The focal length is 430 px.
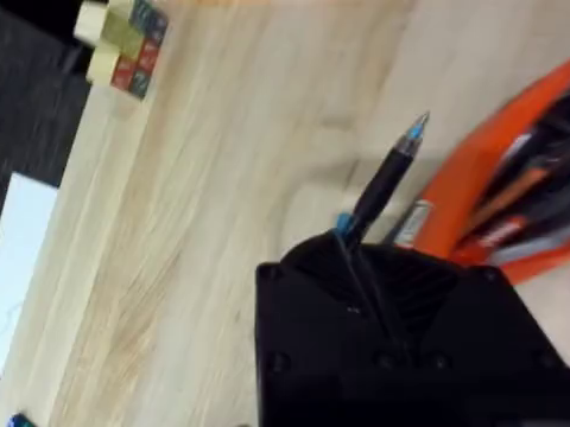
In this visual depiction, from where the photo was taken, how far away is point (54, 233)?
0.487 m

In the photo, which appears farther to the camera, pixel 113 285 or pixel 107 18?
pixel 113 285

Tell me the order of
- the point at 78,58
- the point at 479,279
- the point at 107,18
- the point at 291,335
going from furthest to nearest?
1. the point at 78,58
2. the point at 107,18
3. the point at 479,279
4. the point at 291,335

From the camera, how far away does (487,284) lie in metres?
0.156

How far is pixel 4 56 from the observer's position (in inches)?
65.13

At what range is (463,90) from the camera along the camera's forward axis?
0.382 metres

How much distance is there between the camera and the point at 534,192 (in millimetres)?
332

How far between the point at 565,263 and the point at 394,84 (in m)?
0.200

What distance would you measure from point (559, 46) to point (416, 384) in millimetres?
363

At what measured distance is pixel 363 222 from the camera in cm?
19.1

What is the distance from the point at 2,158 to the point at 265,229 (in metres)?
1.661

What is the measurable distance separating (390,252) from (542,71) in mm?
287

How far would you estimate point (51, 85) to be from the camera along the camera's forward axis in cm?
158.0

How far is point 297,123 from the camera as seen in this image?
1.370 feet

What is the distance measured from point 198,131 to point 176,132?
0.026 meters

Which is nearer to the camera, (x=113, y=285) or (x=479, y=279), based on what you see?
(x=479, y=279)

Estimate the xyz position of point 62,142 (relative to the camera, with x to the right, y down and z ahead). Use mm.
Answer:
(-835, -265, 1561)

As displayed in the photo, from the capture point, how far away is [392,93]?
1.301 feet

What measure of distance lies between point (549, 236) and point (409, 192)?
0.405 ft

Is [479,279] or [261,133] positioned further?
[261,133]

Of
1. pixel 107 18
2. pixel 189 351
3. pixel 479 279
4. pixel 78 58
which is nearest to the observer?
pixel 479 279

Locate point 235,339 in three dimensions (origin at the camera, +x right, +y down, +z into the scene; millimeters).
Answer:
(-49, 125, 423)

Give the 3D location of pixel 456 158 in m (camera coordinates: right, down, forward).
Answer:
(0.122, -0.039, 0.321)
